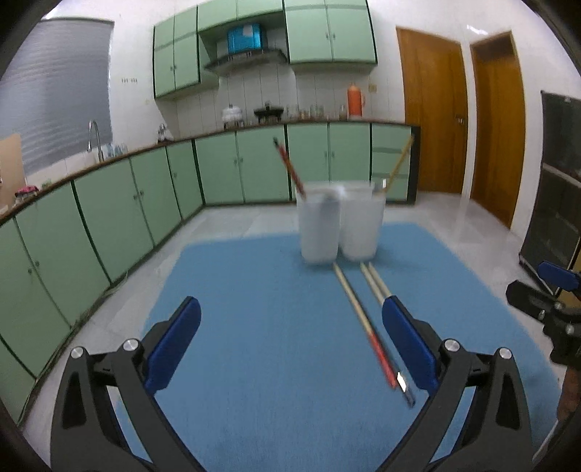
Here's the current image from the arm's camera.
Which one is deeper in the image, the spot at pixel 453,308 or the spot at pixel 194,368?
the spot at pixel 453,308
Which one is deeper in the image, the spot at pixel 203,221 or the spot at pixel 378,198?
the spot at pixel 203,221
Which one is deeper in the image, the spot at pixel 332,121 or the spot at pixel 139,154?
the spot at pixel 332,121
please estimate depth for the spot at pixel 419,122
Use m.
1.96 m
Can you estimate how far the spot at pixel 194,368 is from the spot at pixel 453,308? Use m.
0.36 m
